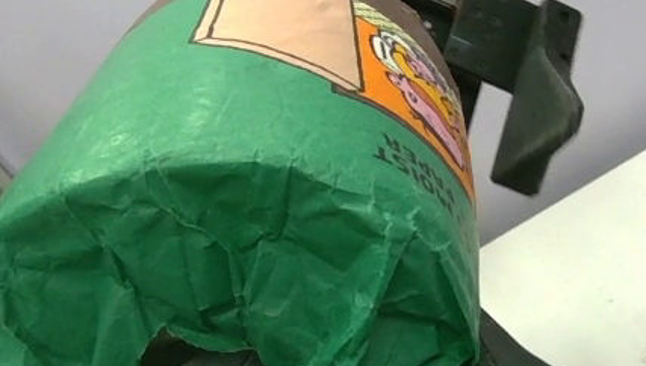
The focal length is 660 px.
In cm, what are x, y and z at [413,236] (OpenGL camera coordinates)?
(1.3, -0.8, -9.4)

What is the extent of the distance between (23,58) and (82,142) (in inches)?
26.80

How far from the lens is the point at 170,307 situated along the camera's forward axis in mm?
99

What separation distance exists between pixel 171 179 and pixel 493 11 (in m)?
0.27

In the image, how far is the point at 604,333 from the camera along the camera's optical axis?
560 mm

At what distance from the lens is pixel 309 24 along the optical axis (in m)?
0.13

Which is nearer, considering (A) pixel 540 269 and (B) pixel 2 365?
(B) pixel 2 365

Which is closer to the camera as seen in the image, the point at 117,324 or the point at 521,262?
the point at 117,324

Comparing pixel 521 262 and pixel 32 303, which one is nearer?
pixel 32 303

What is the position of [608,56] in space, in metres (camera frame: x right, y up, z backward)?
(0.338, 0.149, -0.757)

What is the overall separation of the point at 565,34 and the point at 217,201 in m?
0.27

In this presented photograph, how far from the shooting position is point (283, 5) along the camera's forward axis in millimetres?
138

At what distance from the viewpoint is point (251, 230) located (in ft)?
0.31

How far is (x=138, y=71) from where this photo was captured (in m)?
0.12

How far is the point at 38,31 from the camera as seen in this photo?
708mm

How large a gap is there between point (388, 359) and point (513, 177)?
20.8 centimetres

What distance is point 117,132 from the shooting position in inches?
4.03

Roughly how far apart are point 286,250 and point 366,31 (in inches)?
2.38

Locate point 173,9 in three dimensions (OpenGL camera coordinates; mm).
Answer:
(-31, 37, -146)

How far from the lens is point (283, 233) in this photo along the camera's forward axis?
95mm

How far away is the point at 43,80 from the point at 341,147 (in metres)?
0.70
